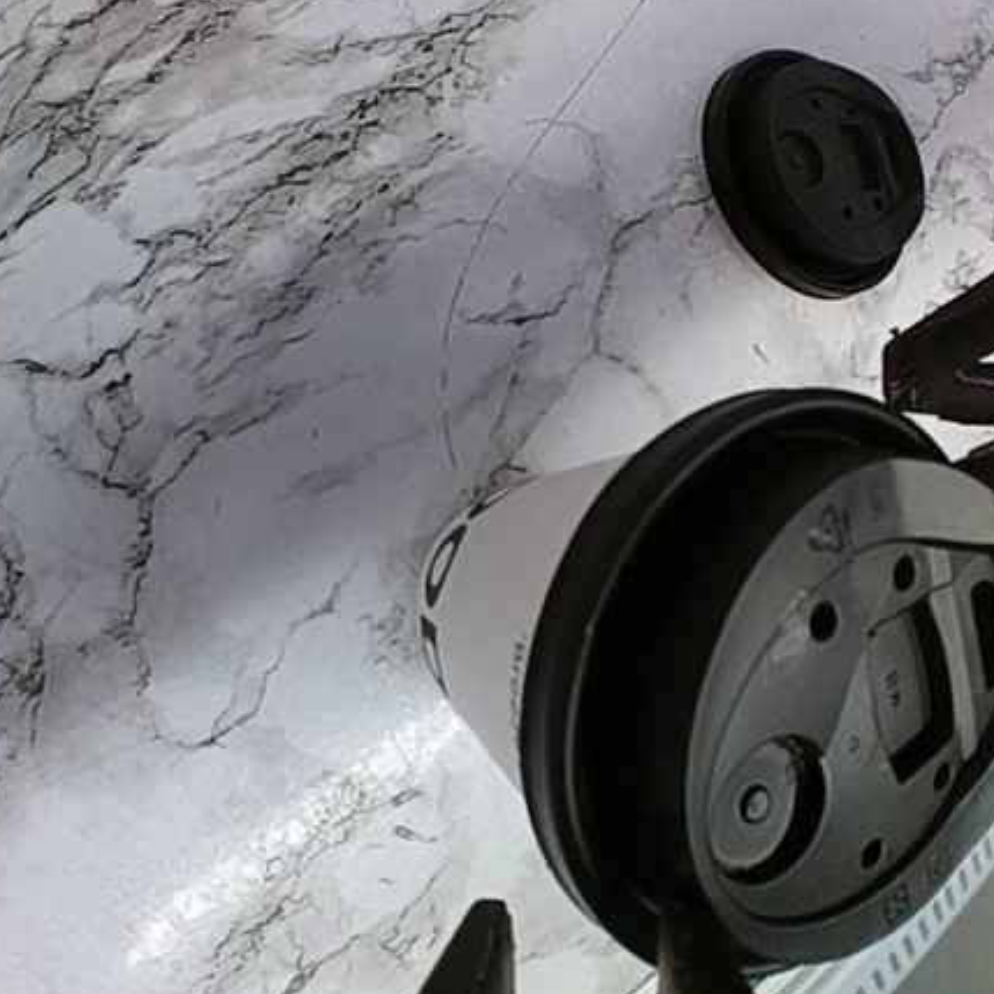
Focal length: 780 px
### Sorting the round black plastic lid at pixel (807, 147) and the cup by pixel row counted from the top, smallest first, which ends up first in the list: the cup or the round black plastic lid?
the round black plastic lid

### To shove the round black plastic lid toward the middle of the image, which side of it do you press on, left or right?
right

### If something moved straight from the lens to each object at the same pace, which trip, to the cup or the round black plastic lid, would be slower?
the round black plastic lid

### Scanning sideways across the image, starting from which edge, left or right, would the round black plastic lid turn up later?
left

